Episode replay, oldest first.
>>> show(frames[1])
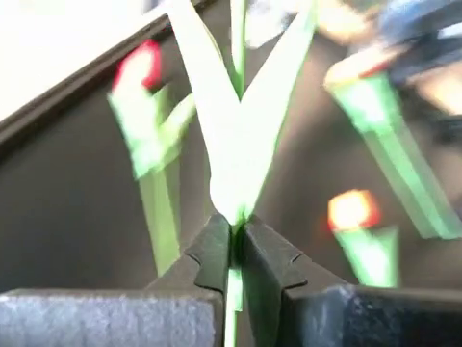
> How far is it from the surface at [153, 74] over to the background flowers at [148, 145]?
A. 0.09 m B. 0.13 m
A. 0.09 m
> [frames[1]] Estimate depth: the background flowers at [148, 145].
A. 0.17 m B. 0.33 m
B. 0.33 m
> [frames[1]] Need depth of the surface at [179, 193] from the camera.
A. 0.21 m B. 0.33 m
B. 0.33 m
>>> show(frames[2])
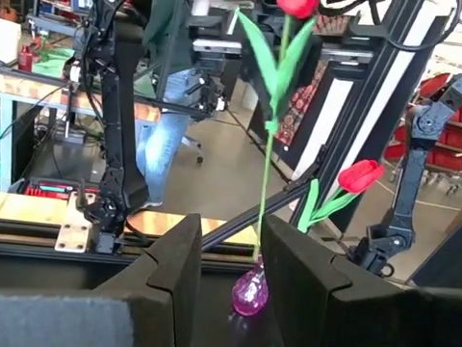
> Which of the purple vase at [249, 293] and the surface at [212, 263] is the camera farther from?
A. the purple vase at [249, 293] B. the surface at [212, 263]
B. the surface at [212, 263]
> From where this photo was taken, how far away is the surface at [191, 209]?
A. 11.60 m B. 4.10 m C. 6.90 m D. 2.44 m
D. 2.44 m
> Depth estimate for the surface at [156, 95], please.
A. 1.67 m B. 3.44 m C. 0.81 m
A. 1.67 m
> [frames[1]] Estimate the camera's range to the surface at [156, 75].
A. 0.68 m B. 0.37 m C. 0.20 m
B. 0.37 m
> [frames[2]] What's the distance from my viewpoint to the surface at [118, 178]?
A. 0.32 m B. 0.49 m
B. 0.49 m
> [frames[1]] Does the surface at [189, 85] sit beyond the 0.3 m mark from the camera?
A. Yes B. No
A. Yes
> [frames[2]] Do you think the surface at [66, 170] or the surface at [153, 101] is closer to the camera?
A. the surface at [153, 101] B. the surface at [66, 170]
A. the surface at [153, 101]
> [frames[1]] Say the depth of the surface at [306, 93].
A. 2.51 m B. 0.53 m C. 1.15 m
B. 0.53 m
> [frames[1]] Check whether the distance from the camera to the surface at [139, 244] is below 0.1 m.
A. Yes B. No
B. No
